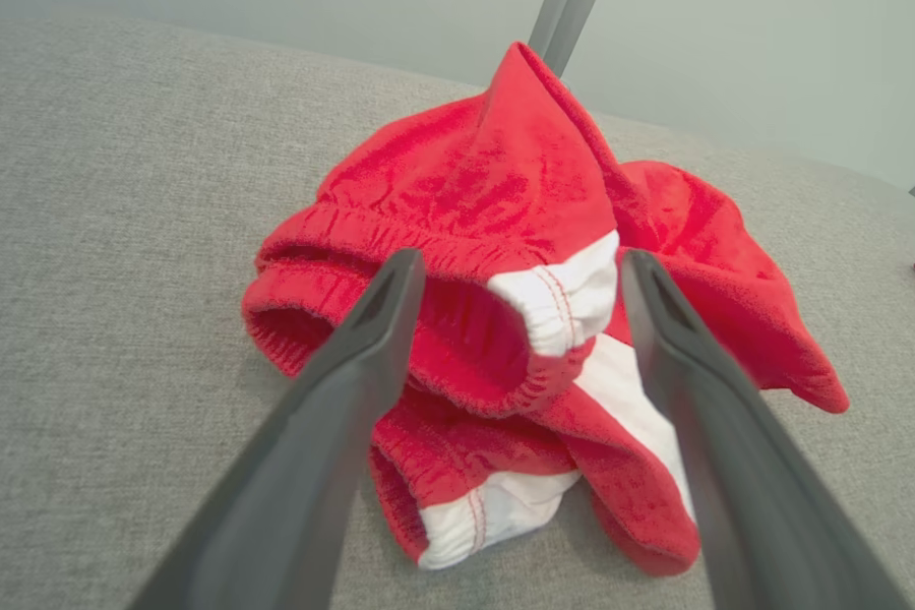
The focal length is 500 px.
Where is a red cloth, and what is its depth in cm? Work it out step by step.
Location: (486, 181)
Opposite edges: (388, 125), (696, 554)
Apparent size = sqrt((696 - 388)**2 + (554 - 125)**2) = 528 px
True size ~ 16.8 cm
Depth = focal length * true size / apparent size = 500 * 16.8 / 528 = 15.9 cm
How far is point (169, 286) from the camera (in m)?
0.17
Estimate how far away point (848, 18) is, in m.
0.75
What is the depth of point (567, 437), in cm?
14.9
